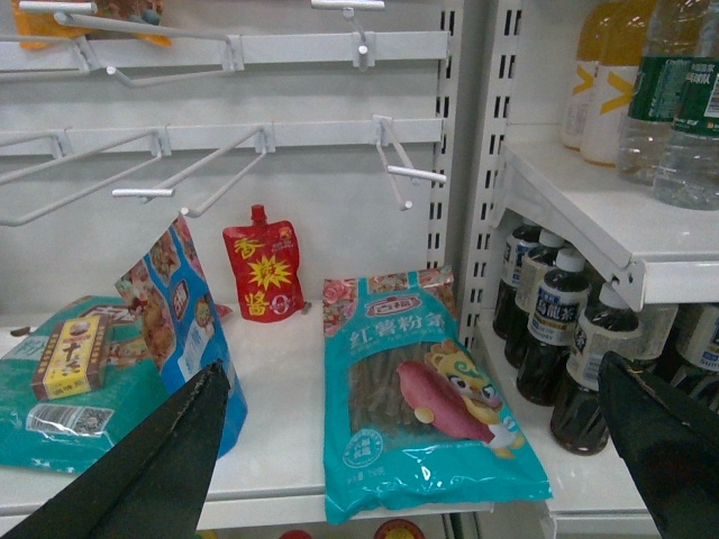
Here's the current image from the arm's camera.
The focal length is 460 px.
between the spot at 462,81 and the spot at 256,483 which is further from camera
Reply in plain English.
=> The spot at 462,81.
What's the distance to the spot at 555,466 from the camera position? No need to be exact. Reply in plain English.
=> Roughly 508 mm.
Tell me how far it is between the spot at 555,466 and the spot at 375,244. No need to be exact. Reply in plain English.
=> About 381 mm apart.
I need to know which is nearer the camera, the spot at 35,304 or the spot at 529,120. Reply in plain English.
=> The spot at 529,120 is the nearer one.
